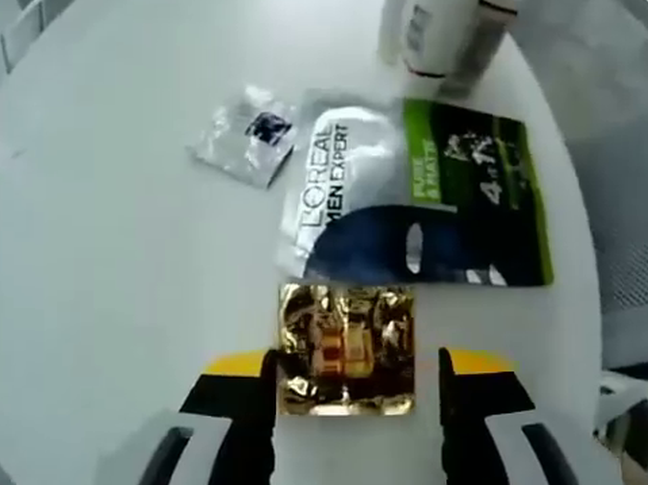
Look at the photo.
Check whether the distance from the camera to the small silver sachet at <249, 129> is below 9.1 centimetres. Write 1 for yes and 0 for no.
0
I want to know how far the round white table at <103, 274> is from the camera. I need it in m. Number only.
0.137
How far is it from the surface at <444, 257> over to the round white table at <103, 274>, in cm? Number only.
19.6
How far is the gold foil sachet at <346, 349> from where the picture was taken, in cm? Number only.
12.5
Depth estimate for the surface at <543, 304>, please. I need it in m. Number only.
0.127
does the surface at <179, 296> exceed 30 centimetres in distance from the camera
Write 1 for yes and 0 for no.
0
